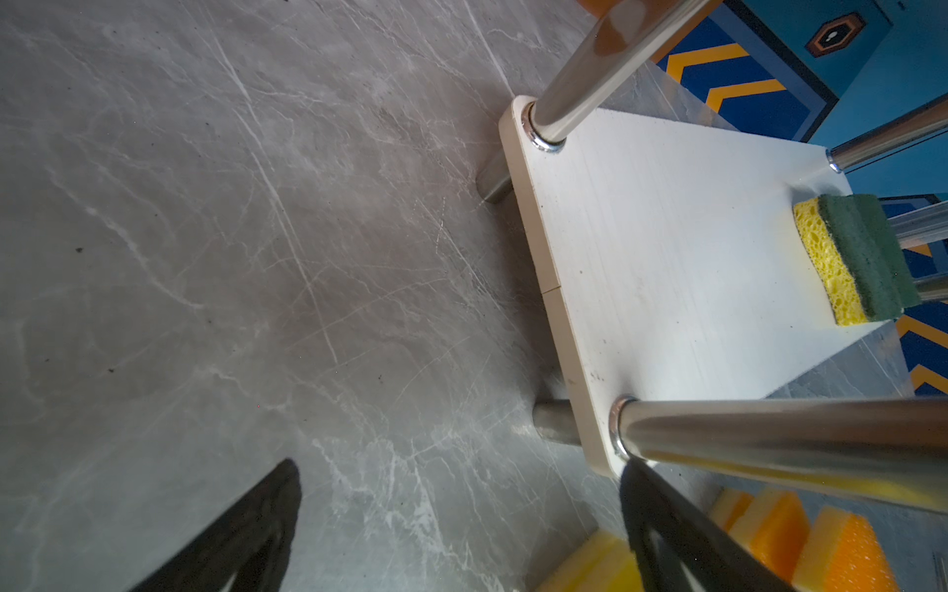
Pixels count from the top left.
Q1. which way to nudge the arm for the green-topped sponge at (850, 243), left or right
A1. right

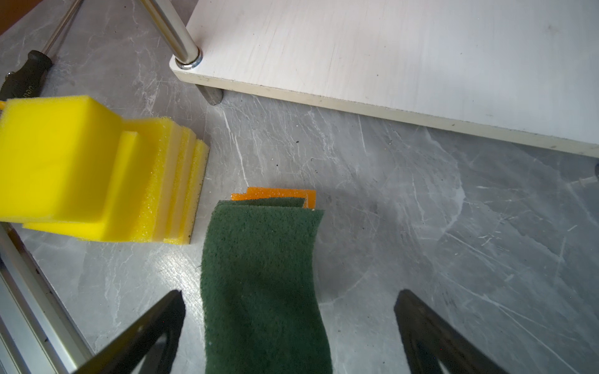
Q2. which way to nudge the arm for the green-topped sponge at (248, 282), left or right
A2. left

